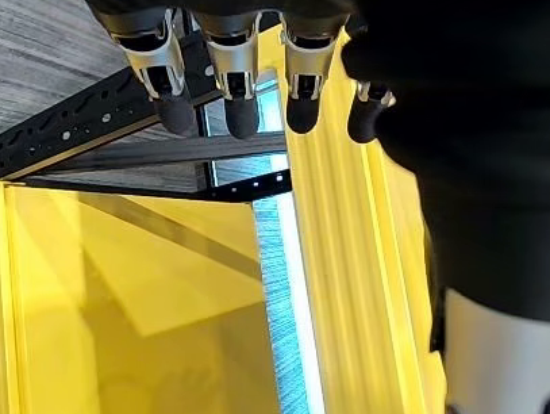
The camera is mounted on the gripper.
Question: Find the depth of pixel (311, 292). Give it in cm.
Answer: 22.5 cm

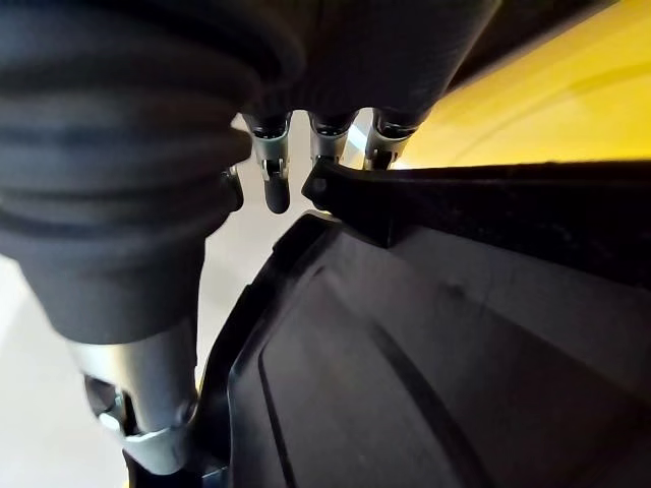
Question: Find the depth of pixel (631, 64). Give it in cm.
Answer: 14.3 cm

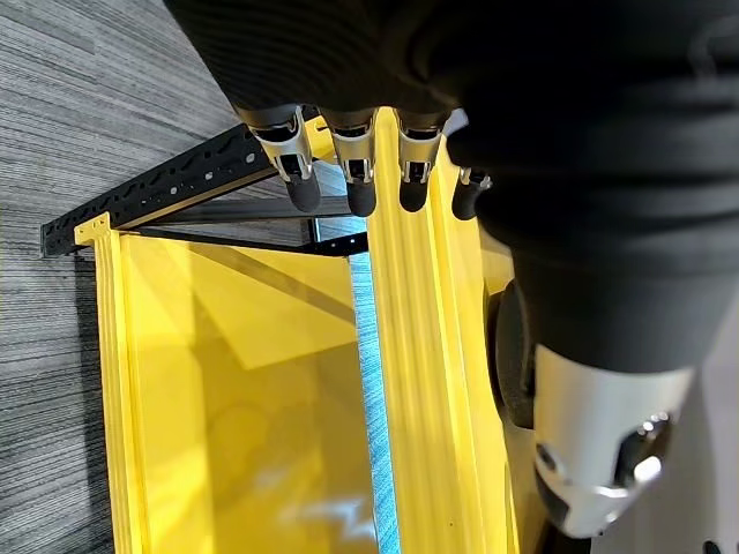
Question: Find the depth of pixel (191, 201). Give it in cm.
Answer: 33.2 cm

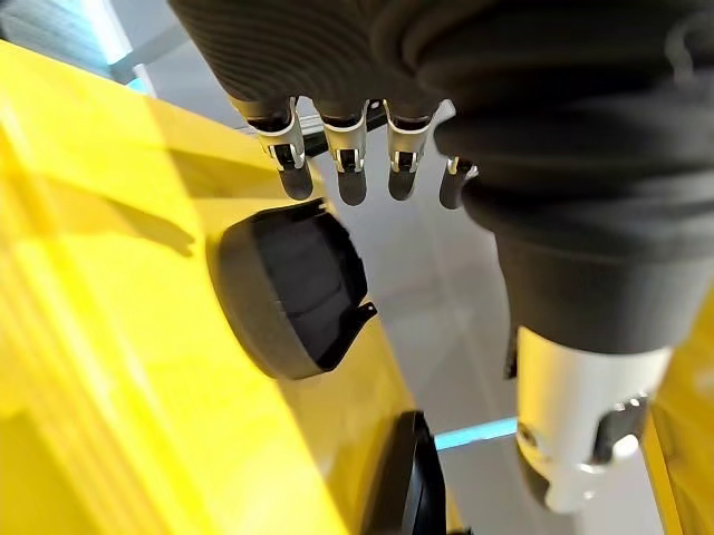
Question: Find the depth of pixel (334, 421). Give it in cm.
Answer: 30.4 cm

